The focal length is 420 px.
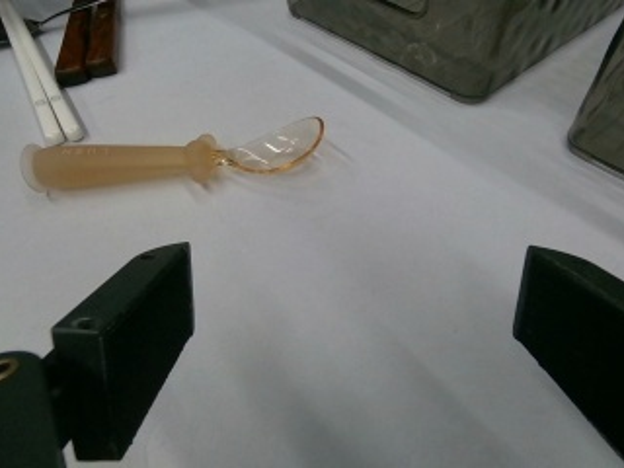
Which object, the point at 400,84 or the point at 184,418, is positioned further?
the point at 400,84

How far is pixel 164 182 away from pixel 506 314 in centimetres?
14.7

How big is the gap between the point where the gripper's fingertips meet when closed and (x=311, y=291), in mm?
39

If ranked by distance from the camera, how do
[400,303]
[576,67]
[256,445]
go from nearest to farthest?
[256,445] → [400,303] → [576,67]

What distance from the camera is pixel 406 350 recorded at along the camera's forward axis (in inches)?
5.23

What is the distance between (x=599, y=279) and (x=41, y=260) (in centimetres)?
18.4

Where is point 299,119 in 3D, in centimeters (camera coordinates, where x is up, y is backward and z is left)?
(5.6, -20.8, 0.6)

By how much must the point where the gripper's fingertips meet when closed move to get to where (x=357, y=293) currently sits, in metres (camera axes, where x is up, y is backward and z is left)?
(-0.012, -0.034, -0.007)

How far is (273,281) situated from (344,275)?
0.083 ft

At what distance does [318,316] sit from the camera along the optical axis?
0.14m

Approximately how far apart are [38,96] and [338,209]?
0.19 m

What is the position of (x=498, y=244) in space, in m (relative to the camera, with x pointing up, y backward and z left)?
(-0.004, -0.154, -0.068)

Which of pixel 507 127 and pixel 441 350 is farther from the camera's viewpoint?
pixel 507 127

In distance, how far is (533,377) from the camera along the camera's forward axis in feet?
0.41

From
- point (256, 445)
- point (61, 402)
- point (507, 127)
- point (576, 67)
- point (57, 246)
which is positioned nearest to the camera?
point (61, 402)

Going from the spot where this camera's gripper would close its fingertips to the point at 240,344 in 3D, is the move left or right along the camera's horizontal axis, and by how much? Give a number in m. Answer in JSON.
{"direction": "left", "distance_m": 0.032}

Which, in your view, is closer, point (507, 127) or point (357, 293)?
point (357, 293)

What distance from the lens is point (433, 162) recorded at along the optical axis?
18.2cm

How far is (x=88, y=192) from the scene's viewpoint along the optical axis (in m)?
0.19

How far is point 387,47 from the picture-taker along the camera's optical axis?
223 millimetres

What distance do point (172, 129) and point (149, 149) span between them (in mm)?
31

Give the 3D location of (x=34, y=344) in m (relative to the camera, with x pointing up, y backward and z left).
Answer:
(-0.038, -0.144, 0.095)

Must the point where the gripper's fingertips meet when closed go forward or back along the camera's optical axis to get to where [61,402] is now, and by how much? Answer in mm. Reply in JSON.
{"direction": "back", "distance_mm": 50}

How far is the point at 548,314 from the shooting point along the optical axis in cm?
8.6

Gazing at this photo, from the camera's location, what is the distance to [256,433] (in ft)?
0.40

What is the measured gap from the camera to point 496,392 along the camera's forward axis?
0.12m

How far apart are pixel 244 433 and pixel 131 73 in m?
0.21
